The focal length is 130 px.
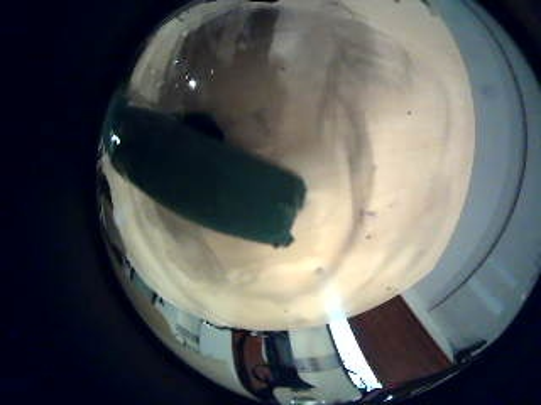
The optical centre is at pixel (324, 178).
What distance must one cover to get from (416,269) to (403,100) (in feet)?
0.808

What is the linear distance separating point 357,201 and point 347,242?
0.108ft

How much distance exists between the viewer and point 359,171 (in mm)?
69

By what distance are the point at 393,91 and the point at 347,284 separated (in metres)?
0.171

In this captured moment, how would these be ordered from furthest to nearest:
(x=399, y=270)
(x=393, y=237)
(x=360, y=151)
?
(x=399, y=270) > (x=393, y=237) > (x=360, y=151)

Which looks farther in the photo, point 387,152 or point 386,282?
point 386,282

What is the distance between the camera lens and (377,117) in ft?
0.207

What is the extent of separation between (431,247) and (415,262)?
0.036 m

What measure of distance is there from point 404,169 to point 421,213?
58mm

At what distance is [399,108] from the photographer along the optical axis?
0.065 m

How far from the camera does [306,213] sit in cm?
6.9

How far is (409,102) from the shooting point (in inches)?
2.57

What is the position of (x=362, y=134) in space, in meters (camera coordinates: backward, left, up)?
(-0.064, -0.020, 0.024)

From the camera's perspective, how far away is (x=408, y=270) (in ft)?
0.465

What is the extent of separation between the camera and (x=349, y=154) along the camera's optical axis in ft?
0.213

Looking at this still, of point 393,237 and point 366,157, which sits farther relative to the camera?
point 393,237

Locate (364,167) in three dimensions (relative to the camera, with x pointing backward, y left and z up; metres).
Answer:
(-0.069, -0.022, 0.006)

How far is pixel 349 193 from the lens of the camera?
0.072 meters

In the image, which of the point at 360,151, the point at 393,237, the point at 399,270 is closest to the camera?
the point at 360,151

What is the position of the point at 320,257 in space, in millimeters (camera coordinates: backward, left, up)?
(-82, 3, -57)

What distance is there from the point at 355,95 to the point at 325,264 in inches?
4.50

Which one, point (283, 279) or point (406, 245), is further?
point (406, 245)

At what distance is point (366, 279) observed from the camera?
0.371ft
